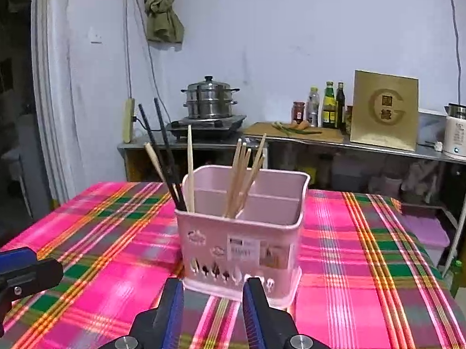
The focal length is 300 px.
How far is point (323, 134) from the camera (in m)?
1.22
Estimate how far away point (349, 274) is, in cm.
37.3
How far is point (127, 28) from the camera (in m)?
1.30
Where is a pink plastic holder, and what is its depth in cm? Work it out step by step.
Pixel: (224, 251)
Opposite edges: (178, 230), (299, 240)
Size in pixels = √((299 − 178)² + (240 − 230)²) = 121 px
Actual size ≈ 13.9 cm
Depth = focal length × actual size / size in pixels = 300 × 13.9 / 121 = 34.5 cm
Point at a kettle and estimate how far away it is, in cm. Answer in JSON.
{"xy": [455, 137], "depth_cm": 88.8}
